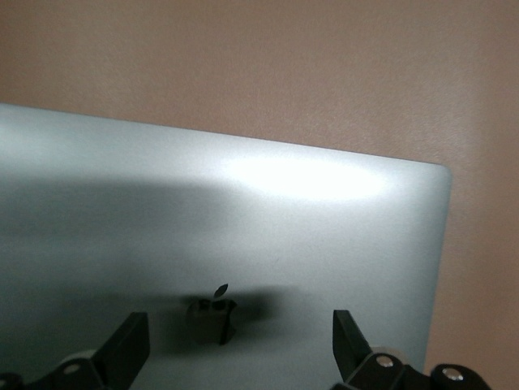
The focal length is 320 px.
For alignment with the apple logo, would you move the gripper left or right?
Left
Tell me the horizontal and vertical moves to align the end effector with the silver-grey laptop. A rough figure will do.
6 cm left, then 5 cm up
From the fingertips, how far forward (along the gripper axis) is the apple logo? A rough figure will do.
Roughly 2 cm
